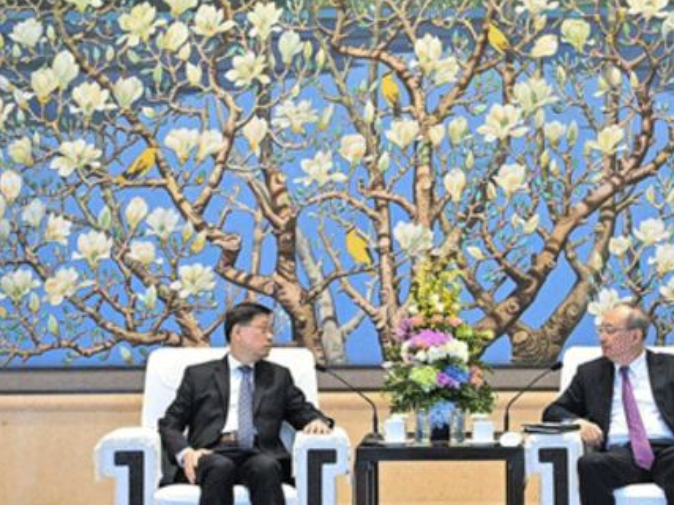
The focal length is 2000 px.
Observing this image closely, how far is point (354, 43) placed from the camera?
9.46m

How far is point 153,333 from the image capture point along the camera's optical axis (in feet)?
31.1

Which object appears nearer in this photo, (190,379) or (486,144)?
(190,379)

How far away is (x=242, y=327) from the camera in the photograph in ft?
24.8

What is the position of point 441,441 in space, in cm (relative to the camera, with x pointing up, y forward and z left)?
(-70, 746, -39)

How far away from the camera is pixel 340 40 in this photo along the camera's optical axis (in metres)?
9.44

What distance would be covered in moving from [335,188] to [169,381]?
1.96 metres

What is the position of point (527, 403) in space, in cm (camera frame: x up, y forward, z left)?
(-70, 927, -89)

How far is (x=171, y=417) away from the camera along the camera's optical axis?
24.6ft

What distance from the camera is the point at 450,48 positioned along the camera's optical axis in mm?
9427

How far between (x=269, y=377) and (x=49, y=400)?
2.16 m

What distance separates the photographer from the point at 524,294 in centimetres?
944

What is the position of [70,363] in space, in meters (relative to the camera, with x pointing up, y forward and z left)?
(-0.52, 9.50, 1.26)

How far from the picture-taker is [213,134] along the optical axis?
9.42 meters

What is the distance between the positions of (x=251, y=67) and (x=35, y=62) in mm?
1042

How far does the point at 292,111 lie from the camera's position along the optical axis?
370 inches

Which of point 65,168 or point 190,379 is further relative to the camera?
point 65,168

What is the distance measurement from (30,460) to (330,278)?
1.64 metres

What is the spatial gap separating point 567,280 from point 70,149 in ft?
7.92

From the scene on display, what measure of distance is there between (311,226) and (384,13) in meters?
1.07
